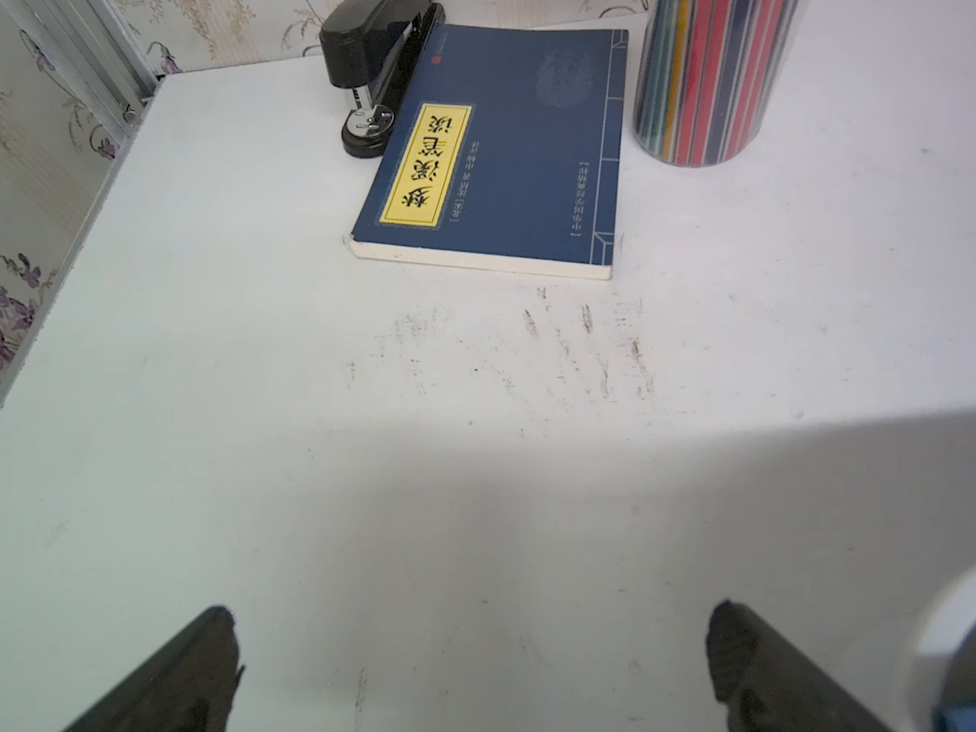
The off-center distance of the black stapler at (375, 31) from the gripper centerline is 5.8 centimetres left.
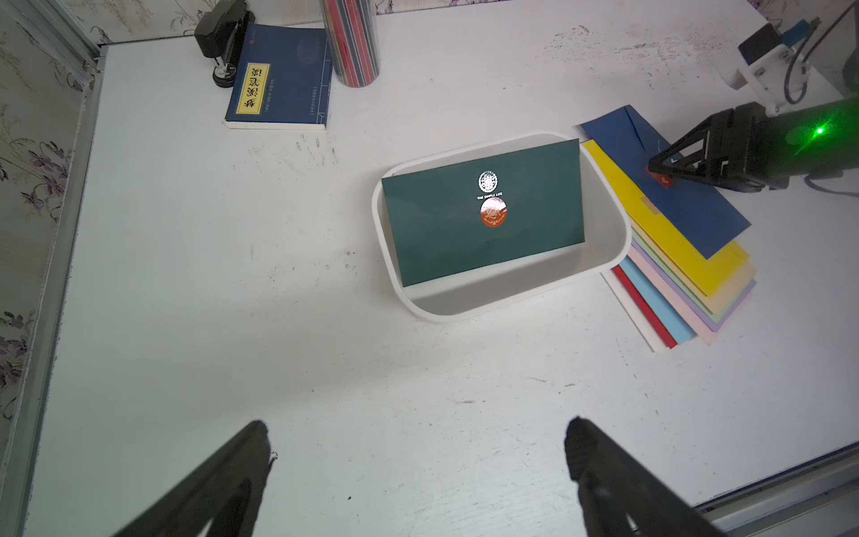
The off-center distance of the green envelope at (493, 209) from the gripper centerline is 7.0 centimetres right.
